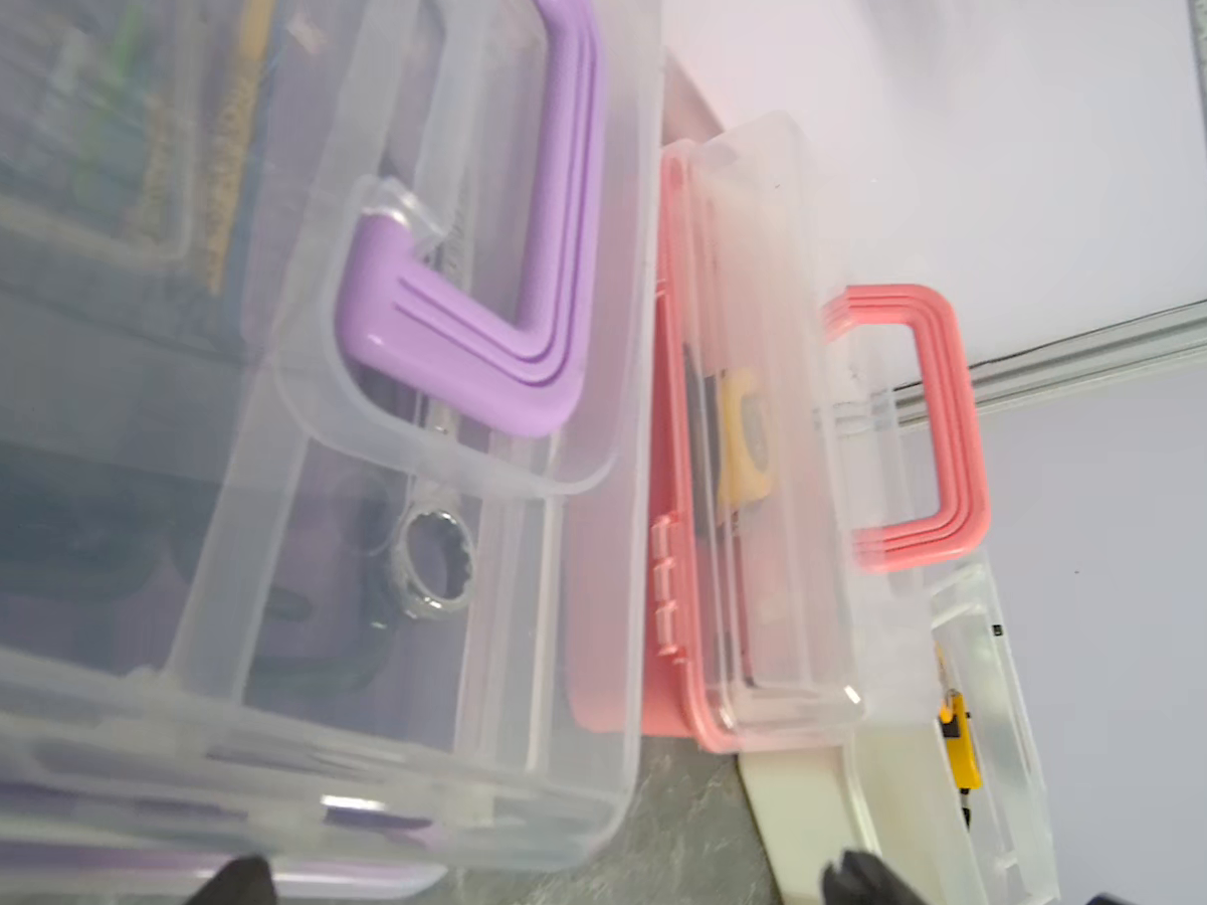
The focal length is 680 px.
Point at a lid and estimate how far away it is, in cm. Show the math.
Position in the image: (786, 617)
Edge pixels: (788, 745), (804, 153)
Span in the image = sqrt((804 - 788)^2 + (745 - 153)^2) = 592 px
Real span: about 23.7 cm
Distance from the camera = focal length * real span / span in the image = 680 * 23.7 / 592 = 27.2 cm
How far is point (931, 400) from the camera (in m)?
0.30
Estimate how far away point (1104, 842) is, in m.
0.59
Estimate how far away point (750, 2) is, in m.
0.32
